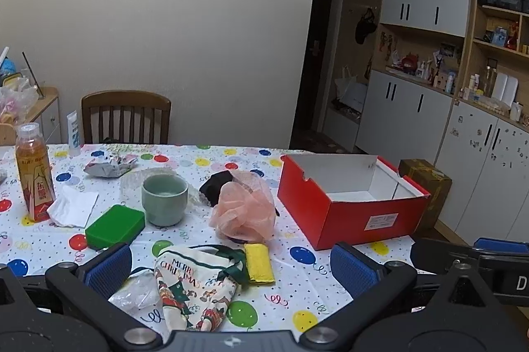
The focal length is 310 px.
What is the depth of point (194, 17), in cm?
135.7
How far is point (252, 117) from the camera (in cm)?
168.0
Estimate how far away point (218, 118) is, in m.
1.626
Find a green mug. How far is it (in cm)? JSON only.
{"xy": [164, 199], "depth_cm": 53.5}
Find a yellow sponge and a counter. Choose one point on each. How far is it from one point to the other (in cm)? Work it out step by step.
Yellow sponge: at (258, 263), depth: about 48.7 cm
Counter: at (300, 292), depth: about 45.8 cm
Gap across the image: about 7.8 cm
Depth gap = 48.7 - 45.8 = 2.9 cm
Distance = sqrt(gap across the image^2 + depth gap^2) = sqrt(7.8^2 + 2.9^2) = 8.3 cm
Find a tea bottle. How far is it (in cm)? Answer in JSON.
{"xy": [34, 176], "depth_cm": 48.4}
